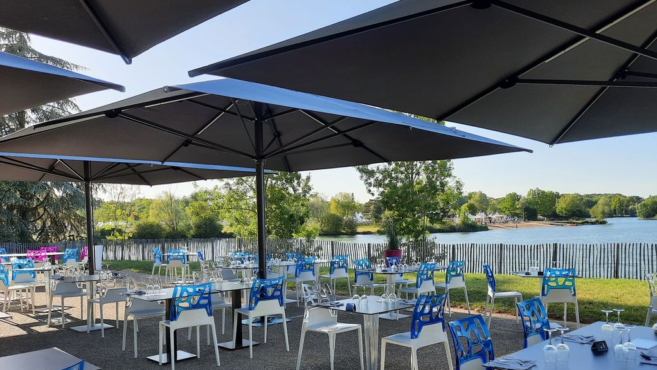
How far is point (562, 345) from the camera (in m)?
2.938
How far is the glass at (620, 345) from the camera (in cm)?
296.2
